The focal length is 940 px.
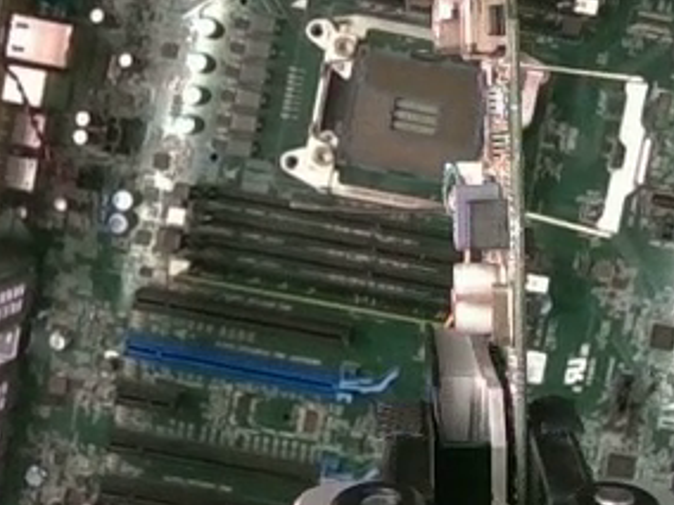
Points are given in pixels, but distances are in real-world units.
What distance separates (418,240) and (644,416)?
0.122 meters

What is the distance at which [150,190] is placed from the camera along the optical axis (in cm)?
40.0

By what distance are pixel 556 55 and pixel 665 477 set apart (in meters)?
0.185

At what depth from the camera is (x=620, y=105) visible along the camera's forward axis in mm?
377

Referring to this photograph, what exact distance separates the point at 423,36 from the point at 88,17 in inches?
5.44

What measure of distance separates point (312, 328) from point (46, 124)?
0.440 ft

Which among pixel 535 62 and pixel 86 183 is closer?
pixel 535 62

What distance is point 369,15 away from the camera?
382 millimetres

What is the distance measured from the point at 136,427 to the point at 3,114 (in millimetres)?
140

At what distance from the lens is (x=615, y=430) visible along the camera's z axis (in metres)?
0.395

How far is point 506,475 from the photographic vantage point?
14.5cm

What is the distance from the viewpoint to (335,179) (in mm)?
391

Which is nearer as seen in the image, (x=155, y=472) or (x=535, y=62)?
(x=535, y=62)

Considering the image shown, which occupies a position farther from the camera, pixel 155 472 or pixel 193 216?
pixel 155 472

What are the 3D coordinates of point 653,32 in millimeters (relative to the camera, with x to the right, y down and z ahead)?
(132, -92, 372)

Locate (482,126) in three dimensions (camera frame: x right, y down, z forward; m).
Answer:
(0.061, -0.052, 0.381)

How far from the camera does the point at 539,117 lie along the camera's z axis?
0.380 metres

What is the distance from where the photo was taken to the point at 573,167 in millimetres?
382

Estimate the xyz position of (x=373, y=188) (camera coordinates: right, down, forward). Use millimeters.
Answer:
(16, -27, 390)

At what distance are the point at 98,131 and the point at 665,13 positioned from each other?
0.791 ft

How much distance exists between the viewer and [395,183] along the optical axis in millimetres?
389
